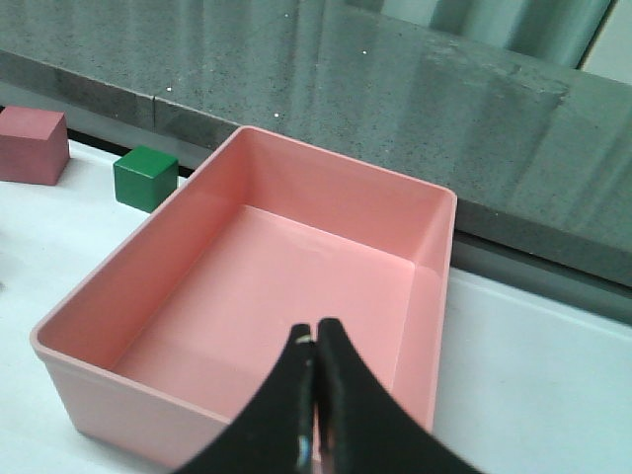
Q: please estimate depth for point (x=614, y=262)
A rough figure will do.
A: Approx. 19in.
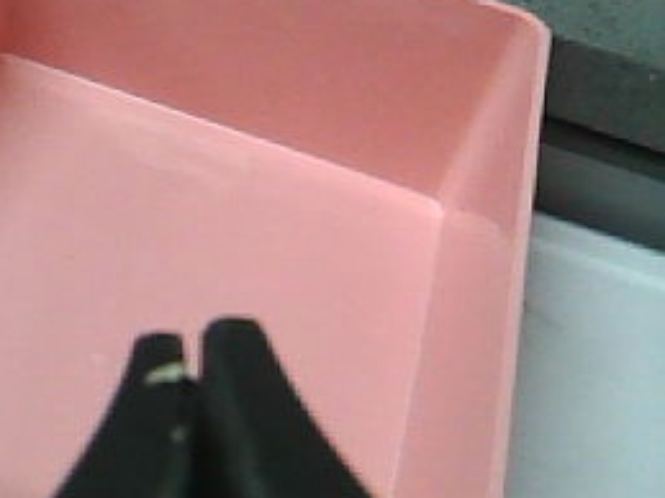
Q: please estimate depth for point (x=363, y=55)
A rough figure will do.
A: Approx. 20in.
